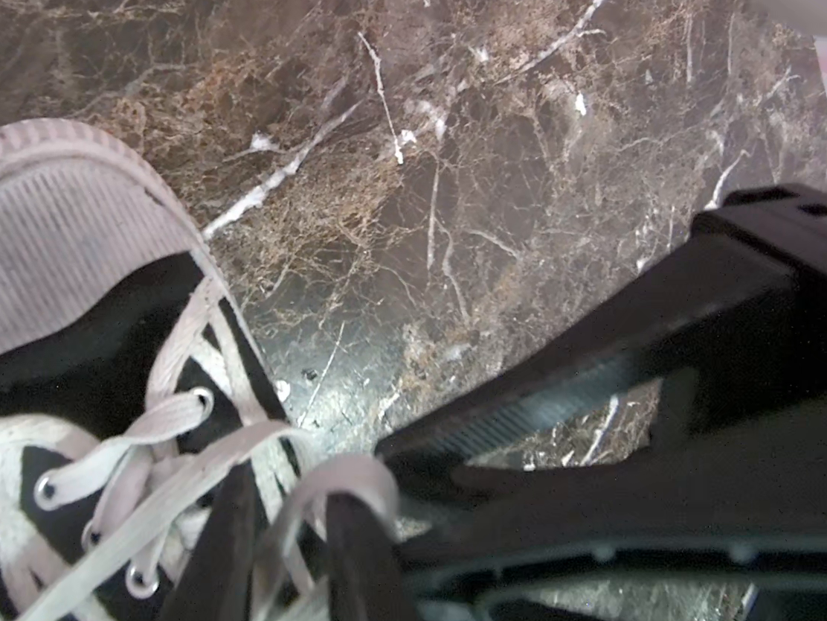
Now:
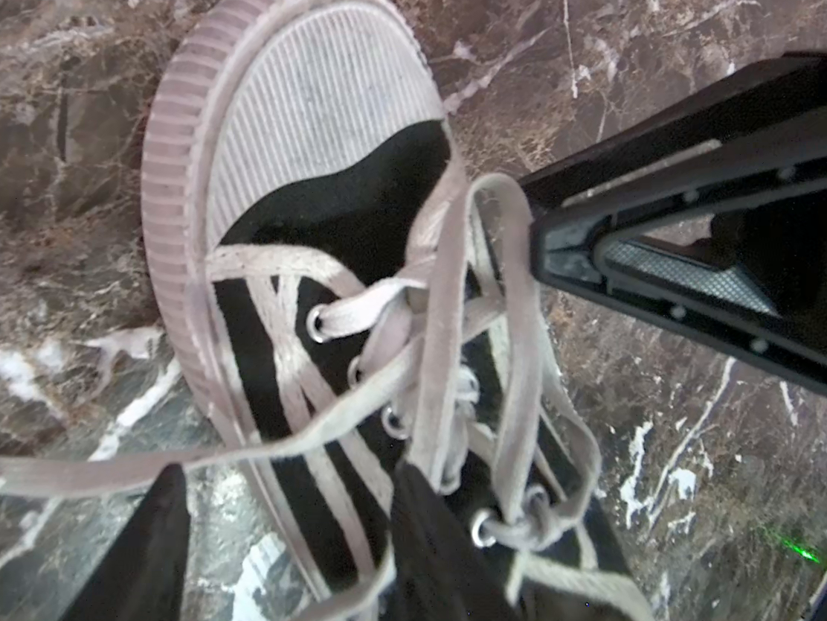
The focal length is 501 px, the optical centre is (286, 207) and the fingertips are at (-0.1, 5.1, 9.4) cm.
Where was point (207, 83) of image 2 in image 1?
out of view
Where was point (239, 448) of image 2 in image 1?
out of view
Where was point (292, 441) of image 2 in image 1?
out of view
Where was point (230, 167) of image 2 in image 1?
out of view
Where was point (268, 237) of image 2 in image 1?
out of view
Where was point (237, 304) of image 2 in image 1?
out of view
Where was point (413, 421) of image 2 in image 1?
[151, 581]
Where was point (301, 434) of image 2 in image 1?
[23, 617]
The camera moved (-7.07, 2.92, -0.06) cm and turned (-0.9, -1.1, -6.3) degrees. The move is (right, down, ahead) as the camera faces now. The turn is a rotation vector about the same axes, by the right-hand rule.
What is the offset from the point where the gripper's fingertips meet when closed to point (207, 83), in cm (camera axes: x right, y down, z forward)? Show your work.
Match in image 1: out of view, so can't triangulate
Depth by eye ≈ 11.6 cm
Right of the camera ≈ -1.8 cm
Down from the camera ≈ -2.7 cm
From the fingertips = (right, down, depth) − fingertips = (-1.8, -2.7, 11.6) − (-0.1, 5.1, 9.4) = (-1.7, -7.8, 2.2) cm
Between the fingers? no
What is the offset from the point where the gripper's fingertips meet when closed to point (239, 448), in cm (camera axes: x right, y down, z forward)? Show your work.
Match in image 1: out of view, so can't triangulate
Depth by eye ≈ 12.7 cm
Right of the camera ≈ -1.2 cm
Down from the camera ≈ 5.7 cm
From the fingertips = (right, down, depth) − fingertips = (-1.2, 5.7, 12.7) − (-0.1, 5.1, 9.4) = (-1.1, 0.6, 3.3) cm
Between the fingers? no
